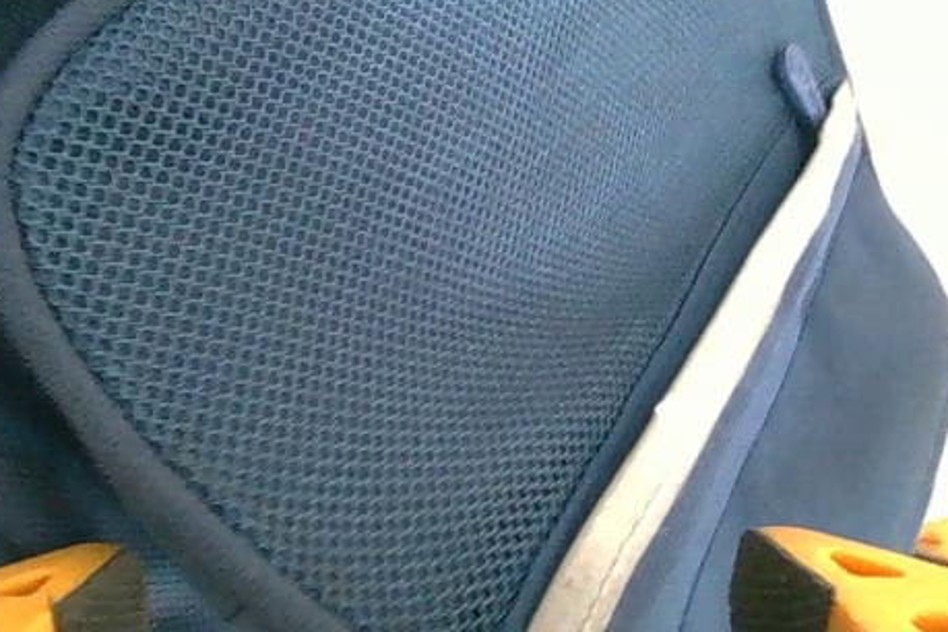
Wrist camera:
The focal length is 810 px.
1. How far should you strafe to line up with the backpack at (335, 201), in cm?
Should be 1.4 cm to the left.
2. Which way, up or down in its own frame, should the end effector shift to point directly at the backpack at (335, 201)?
Shift up.
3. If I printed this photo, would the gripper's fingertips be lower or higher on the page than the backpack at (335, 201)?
In the photo, the gripper's fingertips appear lower than the backpack at (335, 201).
